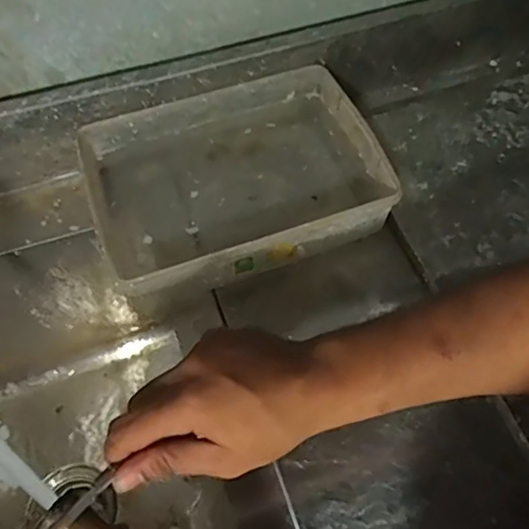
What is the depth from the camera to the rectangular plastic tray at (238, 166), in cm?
52.9
